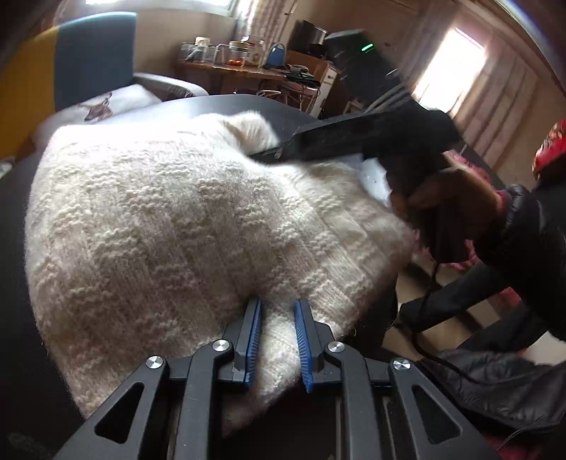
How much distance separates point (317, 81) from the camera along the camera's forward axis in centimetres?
140.1

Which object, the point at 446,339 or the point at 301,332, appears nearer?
the point at 301,332

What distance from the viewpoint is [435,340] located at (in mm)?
876

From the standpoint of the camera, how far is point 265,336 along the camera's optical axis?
0.333ft

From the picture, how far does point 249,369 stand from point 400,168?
0.146 meters

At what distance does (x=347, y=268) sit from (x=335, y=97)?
105.33 inches

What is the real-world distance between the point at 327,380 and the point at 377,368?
0.068ft

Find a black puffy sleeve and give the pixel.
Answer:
[531,226]

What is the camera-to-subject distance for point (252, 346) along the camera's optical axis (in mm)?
79

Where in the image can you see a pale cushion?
(106,106)

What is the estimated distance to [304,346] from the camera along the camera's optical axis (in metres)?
0.083

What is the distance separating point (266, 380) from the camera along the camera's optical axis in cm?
8.3

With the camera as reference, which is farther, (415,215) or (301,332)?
(415,215)

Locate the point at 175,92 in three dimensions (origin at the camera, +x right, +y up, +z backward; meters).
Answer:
(-0.334, 0.500, -0.514)

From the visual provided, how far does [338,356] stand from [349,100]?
274.5 cm

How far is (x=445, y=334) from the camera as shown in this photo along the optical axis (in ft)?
3.011

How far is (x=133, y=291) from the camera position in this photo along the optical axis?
78 millimetres

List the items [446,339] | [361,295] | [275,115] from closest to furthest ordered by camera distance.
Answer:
[361,295] → [275,115] → [446,339]

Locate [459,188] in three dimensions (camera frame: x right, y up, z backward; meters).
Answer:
(0.117, 0.038, -0.101)

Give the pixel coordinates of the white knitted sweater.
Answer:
[169,226]

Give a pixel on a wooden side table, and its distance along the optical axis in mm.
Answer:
(233, 69), 760 mm
